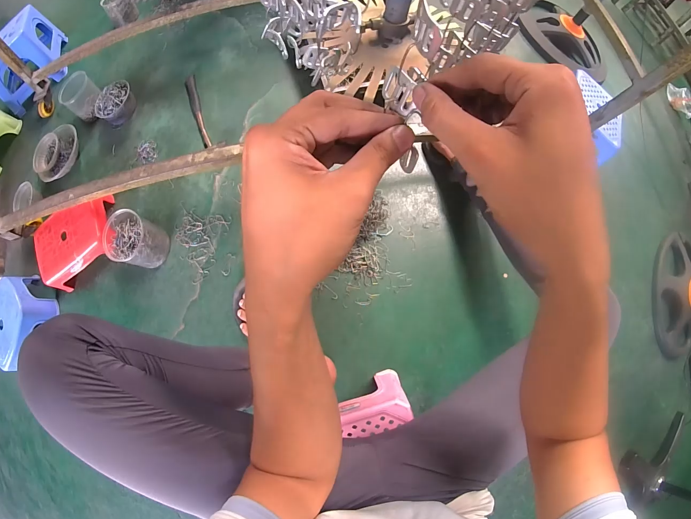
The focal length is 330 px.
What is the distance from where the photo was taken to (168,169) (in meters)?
0.529

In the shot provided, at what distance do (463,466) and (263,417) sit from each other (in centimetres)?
30.3

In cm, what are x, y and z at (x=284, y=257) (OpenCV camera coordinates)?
(-3.2, -0.1, 17.3)

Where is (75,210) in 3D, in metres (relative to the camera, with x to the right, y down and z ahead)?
(-0.606, -0.104, 0.548)

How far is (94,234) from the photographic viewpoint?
0.563 m

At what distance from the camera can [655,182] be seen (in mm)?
875

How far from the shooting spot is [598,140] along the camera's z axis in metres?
0.674

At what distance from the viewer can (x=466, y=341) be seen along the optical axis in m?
0.702

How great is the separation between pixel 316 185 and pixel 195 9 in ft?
2.606

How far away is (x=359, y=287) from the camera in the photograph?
68.6 cm

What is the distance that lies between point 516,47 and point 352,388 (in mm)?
1142

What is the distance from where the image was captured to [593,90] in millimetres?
665

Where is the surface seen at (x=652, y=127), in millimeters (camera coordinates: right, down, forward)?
(1323, -567, 865)

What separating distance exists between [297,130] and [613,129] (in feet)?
3.243

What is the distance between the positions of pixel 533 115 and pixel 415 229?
0.603 metres

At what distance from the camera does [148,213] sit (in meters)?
0.666

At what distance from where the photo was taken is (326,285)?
0.677 meters

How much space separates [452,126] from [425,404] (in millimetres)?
665
